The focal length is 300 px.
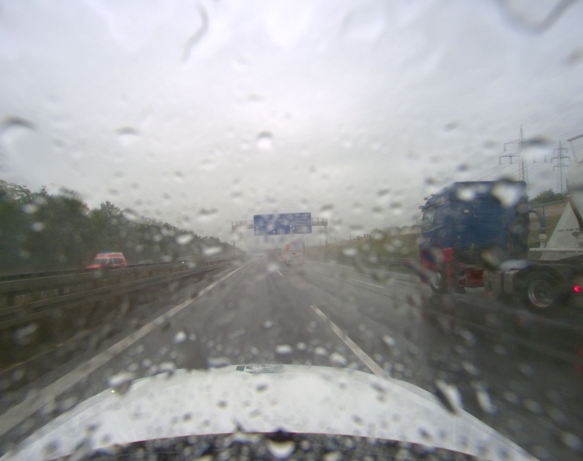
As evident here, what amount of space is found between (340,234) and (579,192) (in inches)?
2376

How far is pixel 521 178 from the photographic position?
9.89m

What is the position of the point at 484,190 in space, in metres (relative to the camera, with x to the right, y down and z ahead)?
(5.59, -1.12, 9.68)

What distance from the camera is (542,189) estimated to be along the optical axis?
9860 mm

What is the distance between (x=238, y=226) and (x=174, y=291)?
54.6 meters

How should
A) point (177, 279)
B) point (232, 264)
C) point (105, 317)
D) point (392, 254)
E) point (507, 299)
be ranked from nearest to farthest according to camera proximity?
point (105, 317), point (507, 299), point (177, 279), point (392, 254), point (232, 264)

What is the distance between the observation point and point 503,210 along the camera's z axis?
966cm

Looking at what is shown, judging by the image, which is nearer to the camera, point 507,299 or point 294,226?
point 507,299

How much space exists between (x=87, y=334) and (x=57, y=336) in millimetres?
536

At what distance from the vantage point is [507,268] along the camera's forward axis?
9.14m

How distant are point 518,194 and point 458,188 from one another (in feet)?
5.13

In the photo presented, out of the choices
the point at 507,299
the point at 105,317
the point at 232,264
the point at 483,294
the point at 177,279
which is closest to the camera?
the point at 105,317

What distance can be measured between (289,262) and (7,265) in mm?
32333

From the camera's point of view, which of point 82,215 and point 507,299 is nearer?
point 507,299

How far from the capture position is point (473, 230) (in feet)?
31.2

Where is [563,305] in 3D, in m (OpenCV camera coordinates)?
(5.44, 1.54, 6.66)

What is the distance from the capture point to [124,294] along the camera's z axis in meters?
8.77

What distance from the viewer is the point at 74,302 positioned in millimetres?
5930

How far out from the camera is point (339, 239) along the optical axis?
67.1 meters

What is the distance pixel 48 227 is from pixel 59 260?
4743 mm

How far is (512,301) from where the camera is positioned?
8.10 m

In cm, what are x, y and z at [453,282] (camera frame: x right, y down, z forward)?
(516, 170, 1029)

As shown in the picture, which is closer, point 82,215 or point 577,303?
point 577,303
